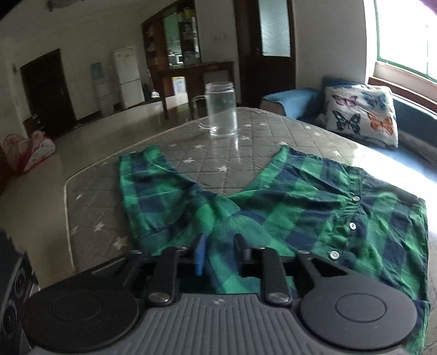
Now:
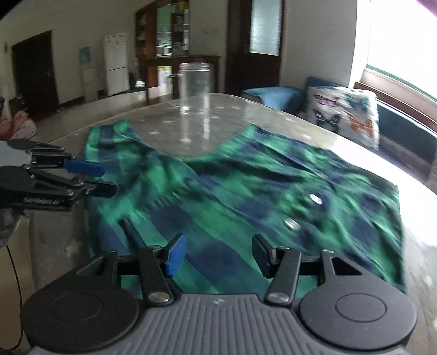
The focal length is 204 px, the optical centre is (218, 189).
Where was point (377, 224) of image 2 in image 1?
[406, 243]
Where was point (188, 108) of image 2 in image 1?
[217, 129]
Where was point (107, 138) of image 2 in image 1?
[140, 169]
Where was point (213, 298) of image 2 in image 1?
on the gripper
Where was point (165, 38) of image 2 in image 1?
[175, 47]
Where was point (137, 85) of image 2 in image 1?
[153, 95]
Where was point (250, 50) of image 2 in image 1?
[263, 53]
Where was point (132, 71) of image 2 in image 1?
[145, 83]
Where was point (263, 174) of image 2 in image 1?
[304, 204]
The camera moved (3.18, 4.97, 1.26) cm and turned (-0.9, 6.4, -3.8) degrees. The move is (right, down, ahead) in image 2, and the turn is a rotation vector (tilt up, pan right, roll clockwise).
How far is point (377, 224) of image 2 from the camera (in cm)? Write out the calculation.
Match in image 1: (406, 243)
Lens distortion: too large to triangulate
Depth ≈ 23.1 cm
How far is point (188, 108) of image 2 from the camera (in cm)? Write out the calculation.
Match in image 1: (217, 129)
Lens distortion: too large to triangulate
Depth ≈ 52.1 cm
